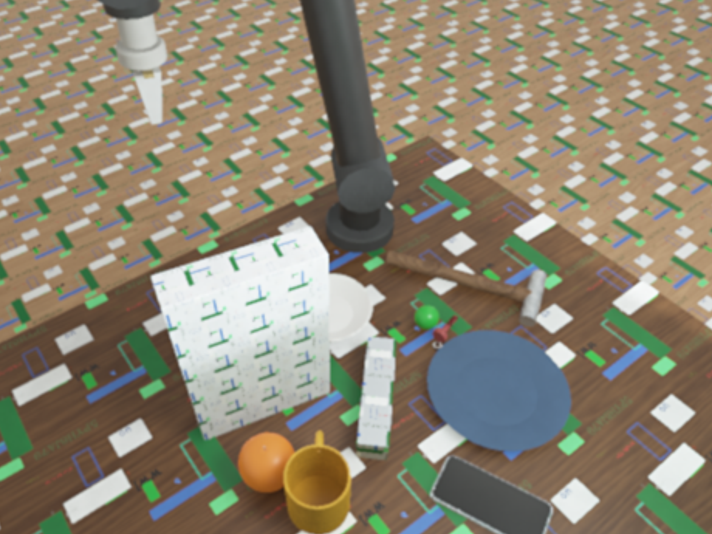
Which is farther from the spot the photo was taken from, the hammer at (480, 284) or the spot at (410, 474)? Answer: The more distant is the hammer at (480, 284).
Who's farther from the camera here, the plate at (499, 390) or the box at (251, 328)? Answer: Farther: the plate
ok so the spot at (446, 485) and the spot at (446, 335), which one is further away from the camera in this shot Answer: The spot at (446, 335), I'd say.
